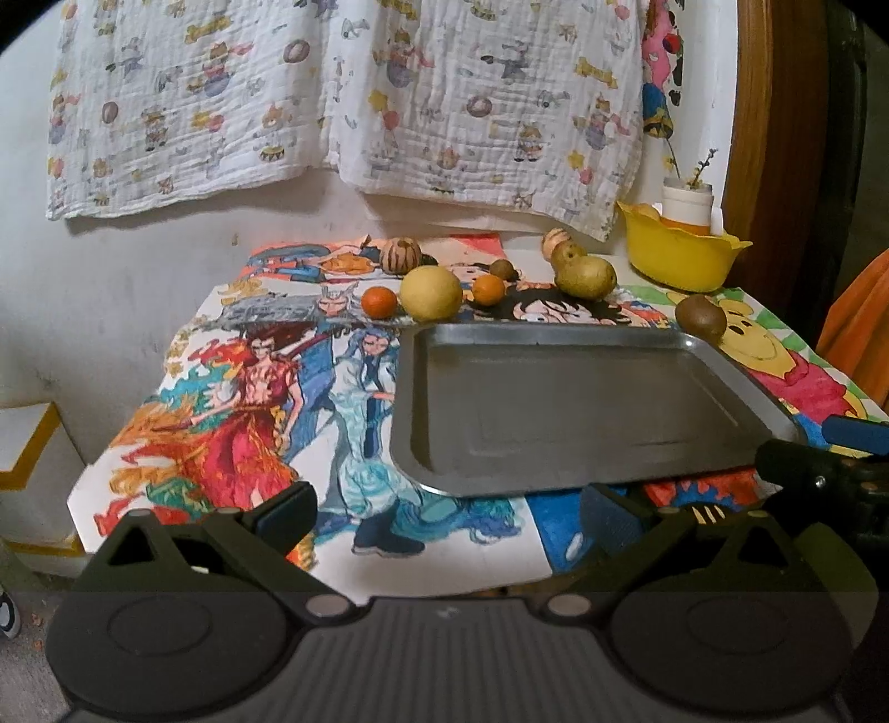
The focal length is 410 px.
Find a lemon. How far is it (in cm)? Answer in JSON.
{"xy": [431, 293], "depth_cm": 35.8}
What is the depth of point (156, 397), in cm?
26.1
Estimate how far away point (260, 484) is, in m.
0.212
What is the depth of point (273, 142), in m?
0.437
